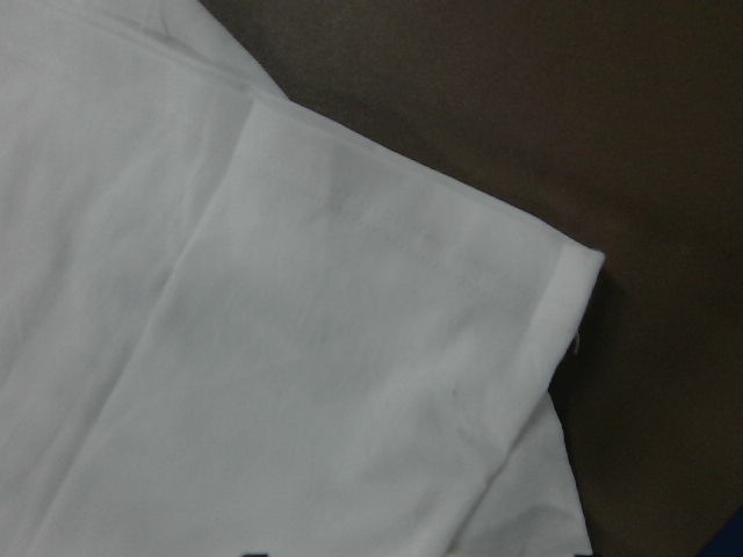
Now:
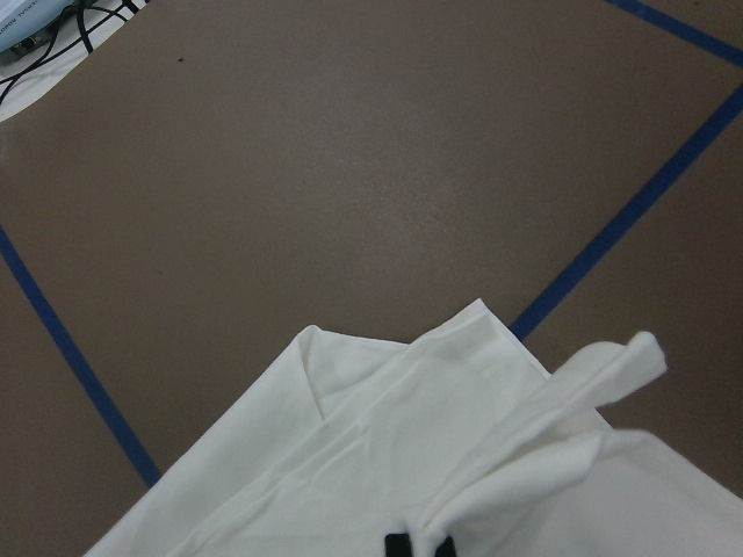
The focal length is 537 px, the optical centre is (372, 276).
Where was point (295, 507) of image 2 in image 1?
out of view
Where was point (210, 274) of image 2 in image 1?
out of view
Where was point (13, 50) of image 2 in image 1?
out of view
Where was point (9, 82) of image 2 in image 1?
out of view
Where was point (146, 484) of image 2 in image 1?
out of view
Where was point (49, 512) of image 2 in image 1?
out of view
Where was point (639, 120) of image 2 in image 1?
out of view
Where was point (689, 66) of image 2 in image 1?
out of view
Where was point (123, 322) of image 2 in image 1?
out of view
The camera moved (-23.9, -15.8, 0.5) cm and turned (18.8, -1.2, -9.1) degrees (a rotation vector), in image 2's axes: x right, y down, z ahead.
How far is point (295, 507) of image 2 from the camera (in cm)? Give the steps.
Match in image 1: out of view, so can't triangulate
Depth ≈ 26.6 cm
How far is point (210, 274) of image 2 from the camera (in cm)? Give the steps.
Match in image 1: out of view, so can't triangulate
Depth ≈ 33.3 cm
